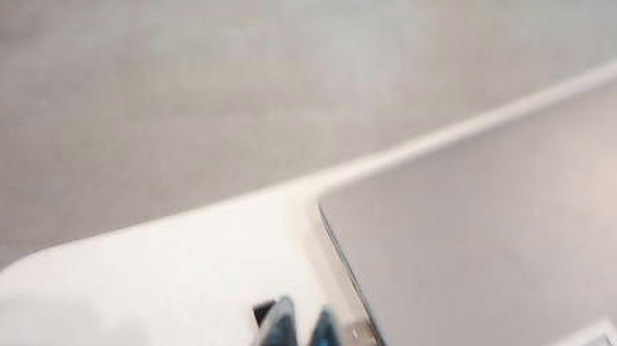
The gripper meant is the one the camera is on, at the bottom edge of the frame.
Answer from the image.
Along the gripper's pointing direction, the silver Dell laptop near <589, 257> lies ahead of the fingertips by 17.7 cm.
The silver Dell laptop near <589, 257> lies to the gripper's right.
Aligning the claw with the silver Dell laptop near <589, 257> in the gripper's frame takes 12.3 cm to the right and 15.5 cm down.
